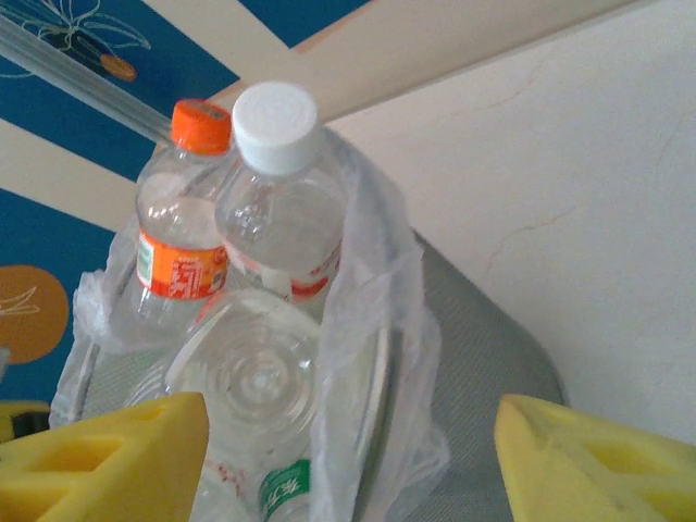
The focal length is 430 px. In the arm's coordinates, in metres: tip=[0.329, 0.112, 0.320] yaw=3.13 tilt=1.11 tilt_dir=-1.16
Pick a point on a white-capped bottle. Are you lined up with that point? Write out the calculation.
White-capped bottle: at (281, 211)
Where the gripper would land if lowered vertically: (623, 469)
Gap right in the image: about -0.061 m
Gap up in the image: about 0.094 m
Image right, in the arm's axes = (cos(yaw), sin(yaw)) = (cos(3.13), sin(3.13)) = (-1.000, 0.012)
Image up, in the arm's axes = (-sin(yaw), cos(yaw)) = (-0.012, -1.000)
Move = gap right * image right + gap up * image up = -0.061 * (-1.000, 0.012) + 0.094 * (-0.012, -1.000) = (0.060, -0.095) m
Goal = tip + move = (0.329, 0.112) + (0.060, -0.095) = (0.389, 0.017) m
Length of the move = sqrt(0.060^2 + (-0.095)^2) = 0.112 m
Lined up (within 0.02 m)? 0.112 >= 0.02, so no
